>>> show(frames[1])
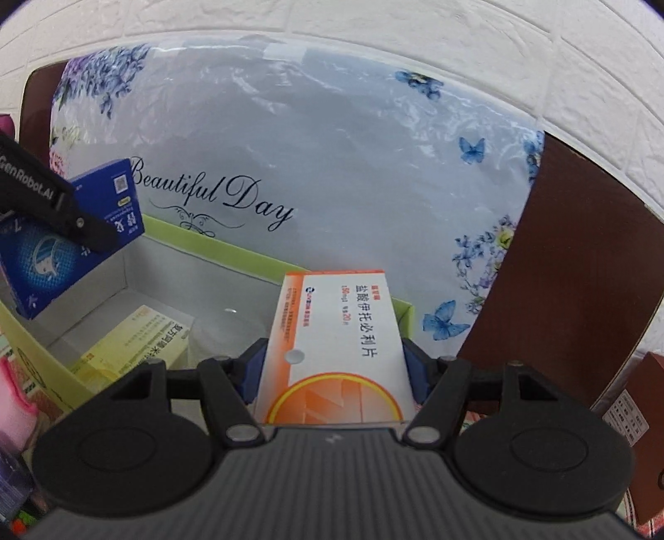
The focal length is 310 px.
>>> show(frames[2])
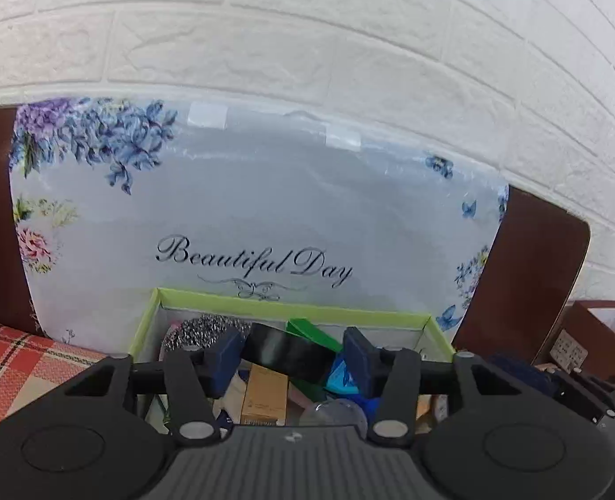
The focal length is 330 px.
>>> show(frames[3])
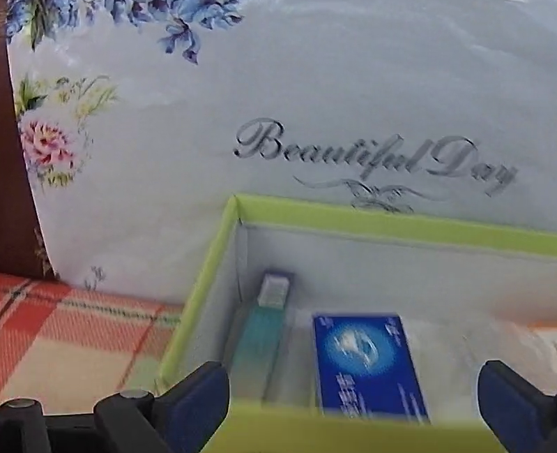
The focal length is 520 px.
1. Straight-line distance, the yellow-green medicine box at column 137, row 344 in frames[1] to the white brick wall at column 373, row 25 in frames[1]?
29 centimetres
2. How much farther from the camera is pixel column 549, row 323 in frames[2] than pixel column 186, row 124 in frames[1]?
19 centimetres
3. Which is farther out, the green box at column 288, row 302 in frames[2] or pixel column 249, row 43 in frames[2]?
the green box at column 288, row 302 in frames[2]
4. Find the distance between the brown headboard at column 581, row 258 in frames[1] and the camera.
18 centimetres
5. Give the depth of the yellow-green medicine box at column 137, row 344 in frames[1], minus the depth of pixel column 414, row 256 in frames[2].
-11 centimetres
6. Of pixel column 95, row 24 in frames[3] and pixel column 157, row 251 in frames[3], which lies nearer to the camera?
pixel column 95, row 24 in frames[3]
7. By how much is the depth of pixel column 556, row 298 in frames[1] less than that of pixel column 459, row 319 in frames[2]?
15 centimetres
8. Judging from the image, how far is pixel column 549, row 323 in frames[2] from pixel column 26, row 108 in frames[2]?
69 centimetres
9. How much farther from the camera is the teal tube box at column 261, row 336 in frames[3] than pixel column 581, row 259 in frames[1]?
13 centimetres
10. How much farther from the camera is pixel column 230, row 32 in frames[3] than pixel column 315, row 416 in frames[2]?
8 centimetres
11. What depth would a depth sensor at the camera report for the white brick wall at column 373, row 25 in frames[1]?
17 centimetres
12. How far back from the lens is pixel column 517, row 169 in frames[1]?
17 centimetres
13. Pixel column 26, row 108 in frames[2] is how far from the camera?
19 centimetres
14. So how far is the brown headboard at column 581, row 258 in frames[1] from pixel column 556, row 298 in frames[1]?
4 centimetres
